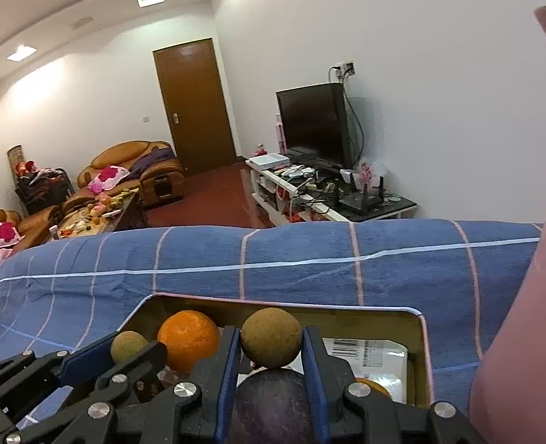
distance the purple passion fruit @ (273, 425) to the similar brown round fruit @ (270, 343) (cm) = 3
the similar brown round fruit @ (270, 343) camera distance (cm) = 10
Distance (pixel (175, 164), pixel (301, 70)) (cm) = 199
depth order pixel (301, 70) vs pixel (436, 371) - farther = pixel (301, 70)
